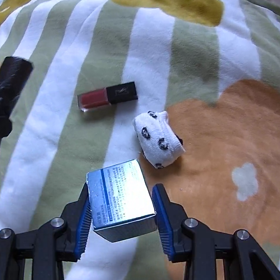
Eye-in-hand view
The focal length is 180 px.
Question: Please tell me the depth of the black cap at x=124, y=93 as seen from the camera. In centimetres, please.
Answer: It's roughly 22.8 centimetres from the lens.

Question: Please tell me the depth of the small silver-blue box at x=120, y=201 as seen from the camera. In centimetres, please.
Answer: It's roughly 9.1 centimetres from the lens.

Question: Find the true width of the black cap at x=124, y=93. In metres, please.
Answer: 0.024 metres

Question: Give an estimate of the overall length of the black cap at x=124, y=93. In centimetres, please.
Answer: 3.9 centimetres.

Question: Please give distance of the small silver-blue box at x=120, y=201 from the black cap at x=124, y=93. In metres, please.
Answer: They're about 0.168 metres apart.

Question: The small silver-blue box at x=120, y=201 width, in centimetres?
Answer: Probably around 3.2 centimetres.

